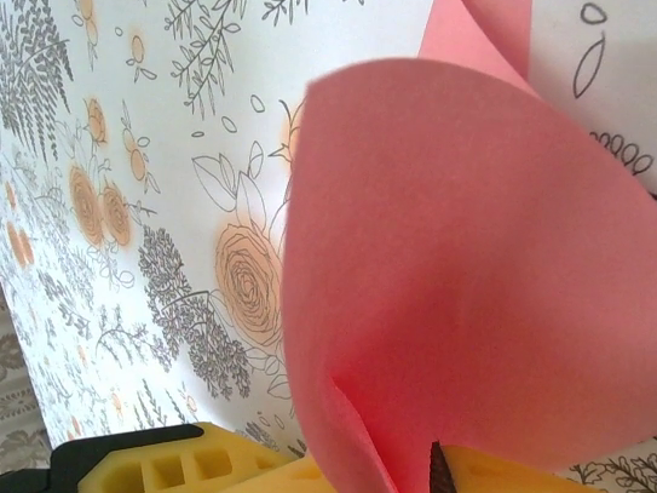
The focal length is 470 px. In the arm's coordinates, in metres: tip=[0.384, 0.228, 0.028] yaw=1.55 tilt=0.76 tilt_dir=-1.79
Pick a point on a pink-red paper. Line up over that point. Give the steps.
Pink-red paper: at (484, 275)
Where the gripper would land: (396, 466)
Offset right in the picture ≈ 0.015 m
Offset up in the picture ≈ 0.041 m
Picture right, in the arm's axes = (cos(yaw), sin(yaw)) = (cos(1.55), sin(1.55)) = (0.021, 1.000)
Picture up, in the arm's axes = (-sin(yaw), cos(yaw)) = (-1.000, 0.021)
Move = offset right * picture right + offset up * picture up = 0.015 * (0.021, 1.000) + 0.041 * (-1.000, 0.021) = (-0.041, 0.016) m
Target = tip + move = (0.384, 0.228) + (-0.041, 0.016) = (0.343, 0.244) m
Length of the move = sqrt((-0.041)^2 + 0.016^2) = 0.044 m
Already lined up (within 0.02 m)? 0.044 >= 0.02, so no
